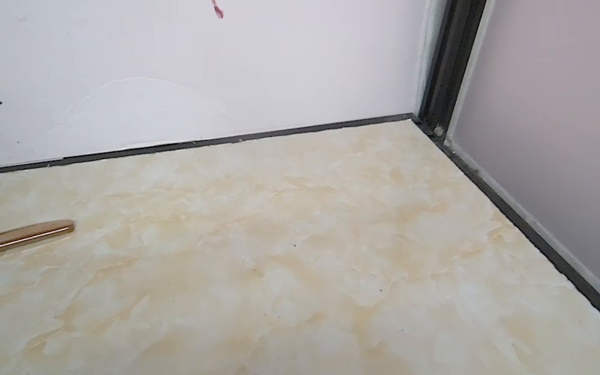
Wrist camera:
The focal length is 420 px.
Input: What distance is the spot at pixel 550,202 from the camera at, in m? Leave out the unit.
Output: 0.428
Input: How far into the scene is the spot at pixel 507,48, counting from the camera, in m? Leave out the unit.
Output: 0.454
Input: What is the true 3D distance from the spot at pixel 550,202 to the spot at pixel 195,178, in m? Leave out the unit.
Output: 0.347
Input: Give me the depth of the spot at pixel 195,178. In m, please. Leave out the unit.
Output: 0.399
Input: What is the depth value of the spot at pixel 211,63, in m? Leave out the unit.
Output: 0.452
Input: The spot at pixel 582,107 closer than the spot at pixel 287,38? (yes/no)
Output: yes
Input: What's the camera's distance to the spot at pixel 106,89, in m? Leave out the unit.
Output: 0.430
